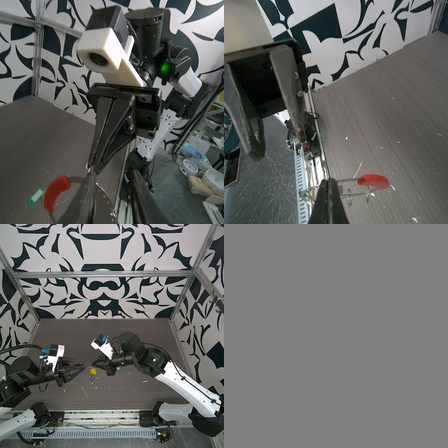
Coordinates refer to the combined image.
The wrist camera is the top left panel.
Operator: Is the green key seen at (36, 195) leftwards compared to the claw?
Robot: yep
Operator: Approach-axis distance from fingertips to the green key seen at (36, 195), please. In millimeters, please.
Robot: approx. 176 mm
